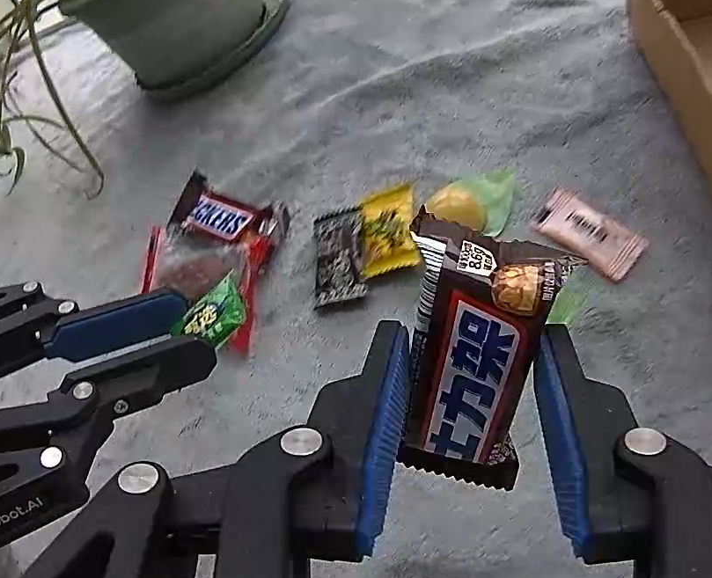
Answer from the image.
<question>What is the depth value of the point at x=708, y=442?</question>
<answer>approx. 16.0 cm</answer>
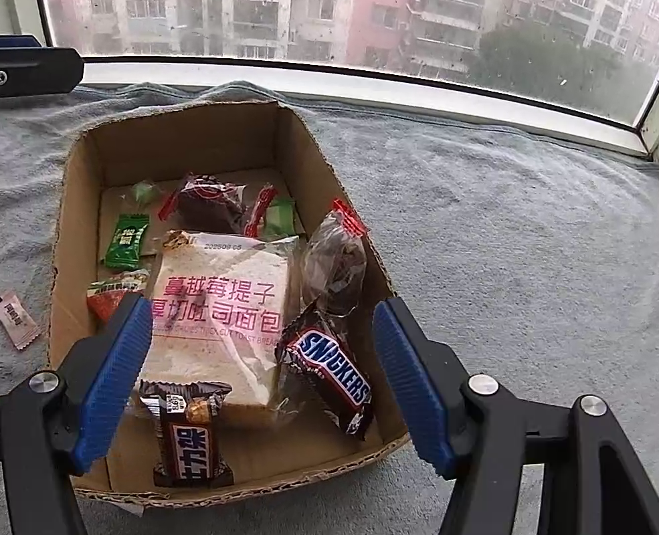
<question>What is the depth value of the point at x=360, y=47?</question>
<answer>approx. 39.2 cm</answer>
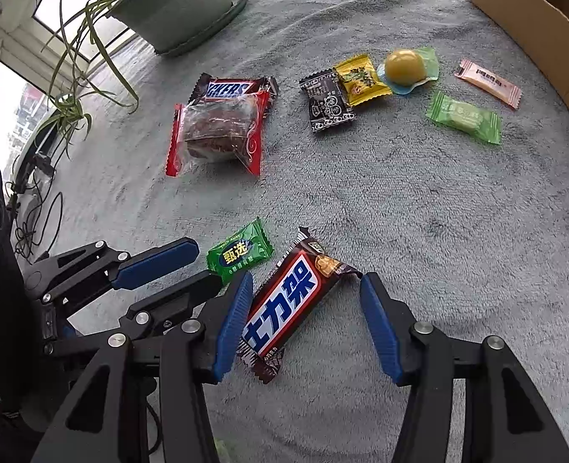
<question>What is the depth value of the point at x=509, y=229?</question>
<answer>approx. 9.3 cm</answer>
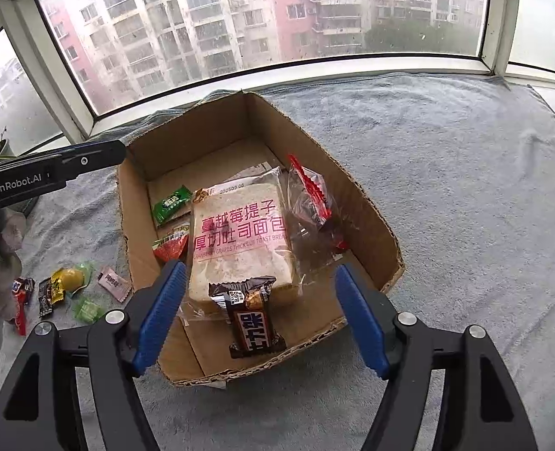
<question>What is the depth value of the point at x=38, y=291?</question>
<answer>approx. 21.5 cm</answer>
